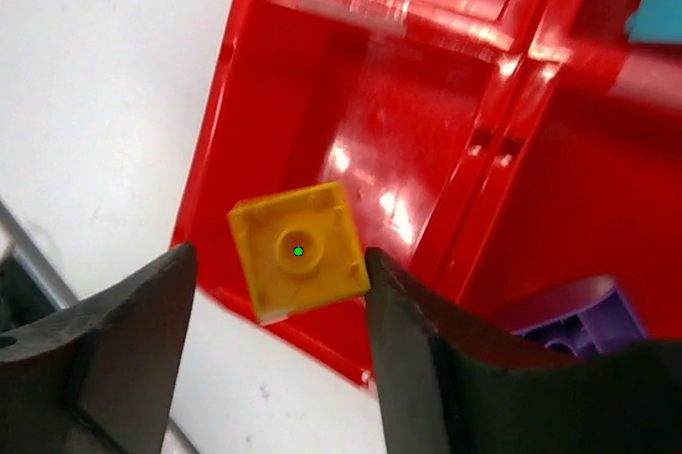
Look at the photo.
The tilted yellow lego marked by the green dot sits 1.8cm from the gripper's fingertips.
